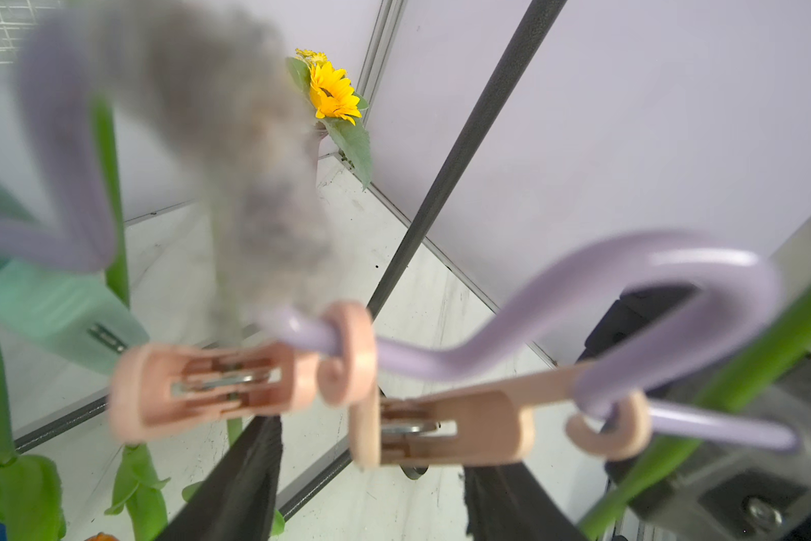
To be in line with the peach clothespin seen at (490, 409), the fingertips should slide 2.4 cm to the right.
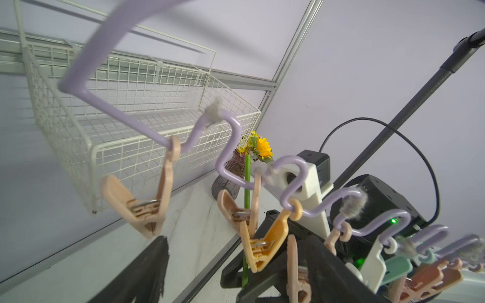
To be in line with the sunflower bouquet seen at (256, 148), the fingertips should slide 5.3 cm to the right.
